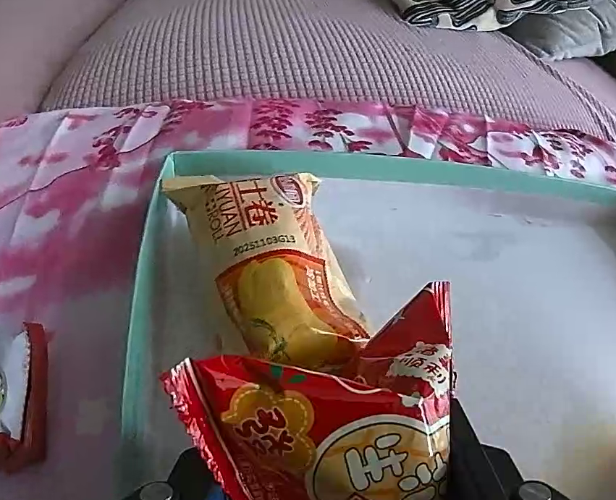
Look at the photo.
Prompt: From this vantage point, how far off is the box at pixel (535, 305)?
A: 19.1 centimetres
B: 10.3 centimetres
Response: A: 19.1 centimetres

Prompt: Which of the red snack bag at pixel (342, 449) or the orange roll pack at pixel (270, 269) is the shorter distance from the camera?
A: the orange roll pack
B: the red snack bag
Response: B: the red snack bag

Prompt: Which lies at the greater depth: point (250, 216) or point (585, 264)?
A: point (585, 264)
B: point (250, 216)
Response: A: point (585, 264)

